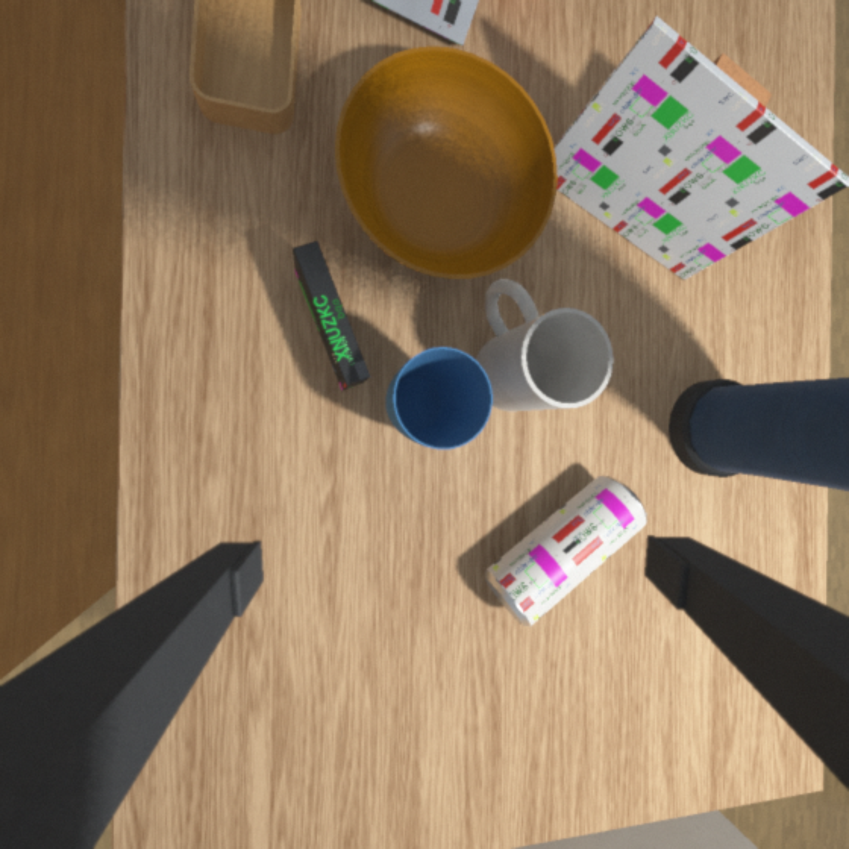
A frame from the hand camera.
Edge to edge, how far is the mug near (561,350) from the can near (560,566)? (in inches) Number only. 3.1
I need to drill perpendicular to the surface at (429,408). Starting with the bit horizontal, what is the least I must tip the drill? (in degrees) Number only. 89
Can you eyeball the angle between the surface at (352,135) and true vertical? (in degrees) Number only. 27
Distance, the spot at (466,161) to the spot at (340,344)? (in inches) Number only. 7.9
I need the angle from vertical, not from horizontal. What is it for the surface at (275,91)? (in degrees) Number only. 90
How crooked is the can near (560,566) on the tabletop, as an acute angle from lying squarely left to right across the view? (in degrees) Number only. 36
